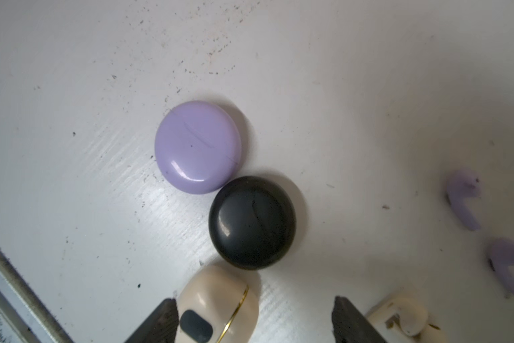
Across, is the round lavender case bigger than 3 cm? yes
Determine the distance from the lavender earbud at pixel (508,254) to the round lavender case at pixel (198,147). roughly 17.6 cm
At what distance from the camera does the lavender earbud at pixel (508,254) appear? roughly 12.2 cm
